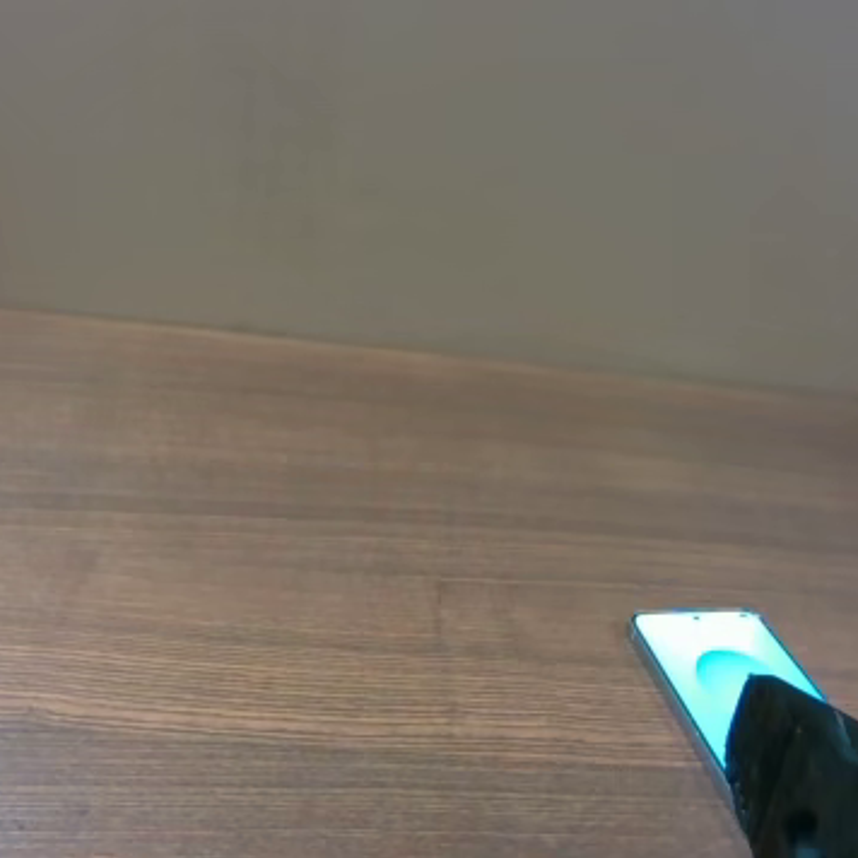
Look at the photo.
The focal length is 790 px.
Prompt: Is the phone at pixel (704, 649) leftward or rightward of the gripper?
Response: right

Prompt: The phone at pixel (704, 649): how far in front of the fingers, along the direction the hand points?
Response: 8.2 inches

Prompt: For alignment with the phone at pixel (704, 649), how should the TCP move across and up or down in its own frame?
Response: 6.2 inches to the right, 6.8 inches down

